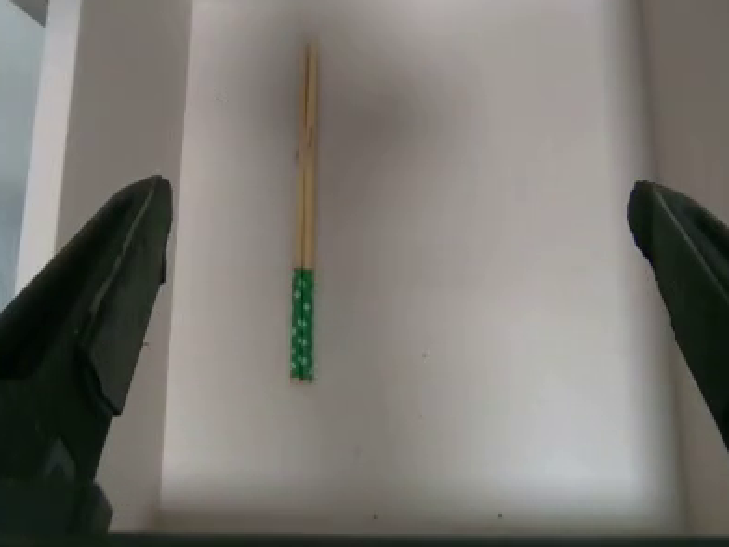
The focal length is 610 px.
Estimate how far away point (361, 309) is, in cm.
39.7
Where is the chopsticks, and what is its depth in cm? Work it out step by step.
Location: (305, 214)
Edge pixels: (301, 380), (308, 43)
Size in pixels = √((308 − 301)² + (380 − 43)²) = 337 px
Real size ≈ 22.7 cm
Depth = focal length × real size / size in pixels = 610 × 22.7 / 337 = 41.1 cm
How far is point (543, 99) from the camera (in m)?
0.406
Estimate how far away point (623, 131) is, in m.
0.396
